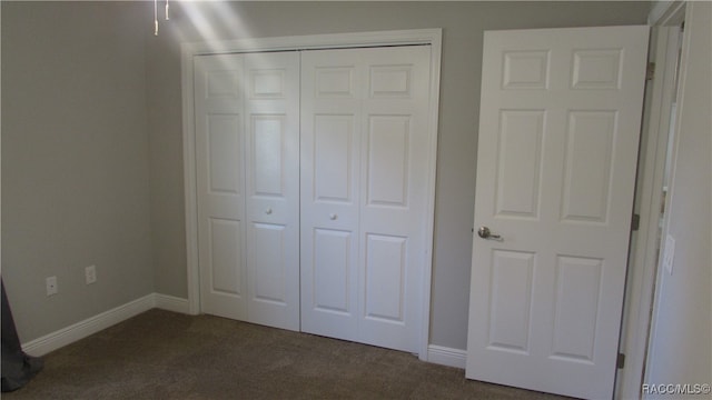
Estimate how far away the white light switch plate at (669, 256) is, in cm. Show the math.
Endpoints: (671, 235), (667, 273)
Real size ≈ 14.5 cm
Size in pixels = √((671 − 667)² + (273 − 235)²) = 38 px
Focal length ≈ 430 px
Depth = focal length × real size / size in pixels = 430 × 14.5 / 38 = 164.1 cm
